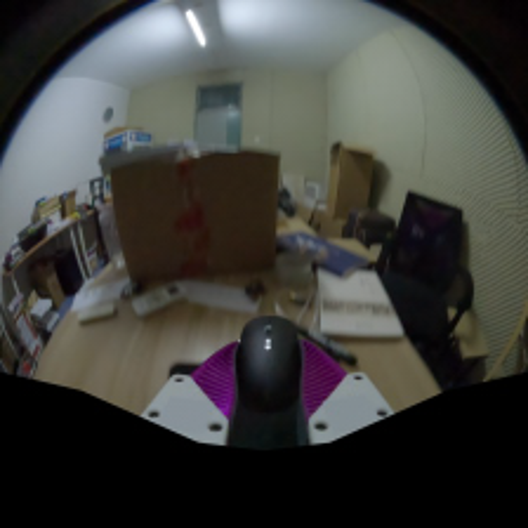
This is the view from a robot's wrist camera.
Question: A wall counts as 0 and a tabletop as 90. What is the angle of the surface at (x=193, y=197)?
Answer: approx. 1 degree

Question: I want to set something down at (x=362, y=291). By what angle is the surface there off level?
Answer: approx. 1 degree

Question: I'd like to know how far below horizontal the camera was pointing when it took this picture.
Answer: approx. 28 degrees

